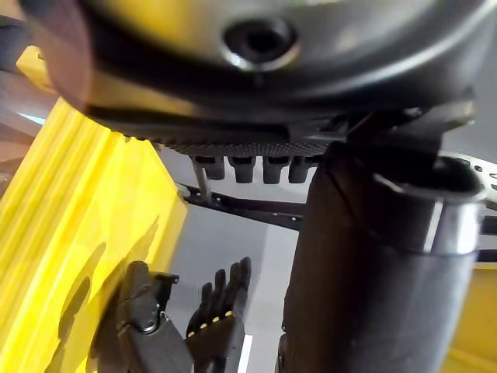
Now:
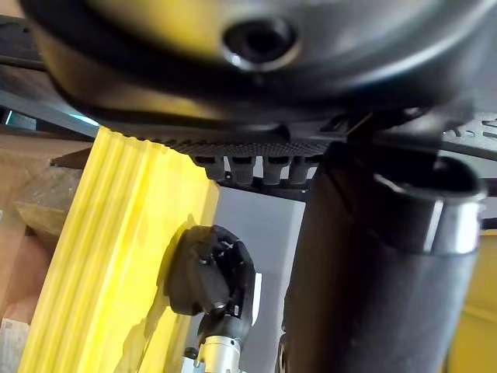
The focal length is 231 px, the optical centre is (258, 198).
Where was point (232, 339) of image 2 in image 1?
out of view
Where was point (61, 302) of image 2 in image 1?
out of view
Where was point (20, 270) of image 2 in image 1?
out of view
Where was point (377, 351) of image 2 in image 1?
on the gripper
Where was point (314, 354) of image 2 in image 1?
on the gripper
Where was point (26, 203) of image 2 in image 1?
out of view
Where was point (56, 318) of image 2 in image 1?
out of view
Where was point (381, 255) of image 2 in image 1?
on the gripper
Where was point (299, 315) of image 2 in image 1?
on the gripper
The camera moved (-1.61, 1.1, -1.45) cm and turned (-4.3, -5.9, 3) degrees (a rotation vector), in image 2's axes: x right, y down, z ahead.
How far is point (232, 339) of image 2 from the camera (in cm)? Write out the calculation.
Match in image 1: out of view, so can't triangulate
Depth ~ 26.8 cm
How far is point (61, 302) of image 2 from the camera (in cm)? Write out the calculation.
Match in image 1: out of view, so can't triangulate
Depth ~ 18.3 cm
